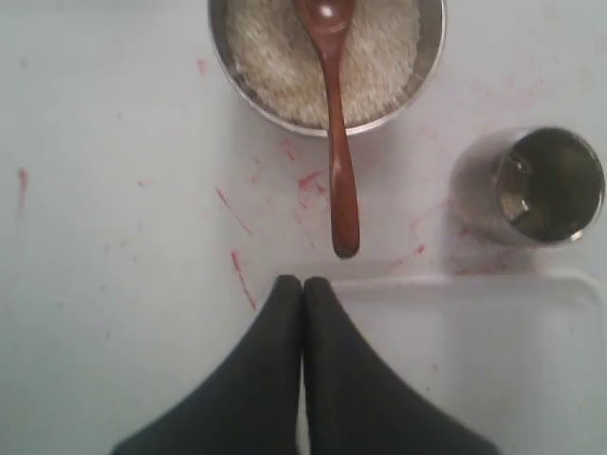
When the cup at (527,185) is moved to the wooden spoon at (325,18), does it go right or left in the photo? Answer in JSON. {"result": "left"}
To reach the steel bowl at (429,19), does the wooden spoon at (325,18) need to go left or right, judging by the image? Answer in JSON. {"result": "right"}
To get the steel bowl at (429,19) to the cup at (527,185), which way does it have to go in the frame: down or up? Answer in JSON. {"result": "down"}
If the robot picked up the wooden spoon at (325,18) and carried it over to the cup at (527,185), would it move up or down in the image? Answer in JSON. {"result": "down"}
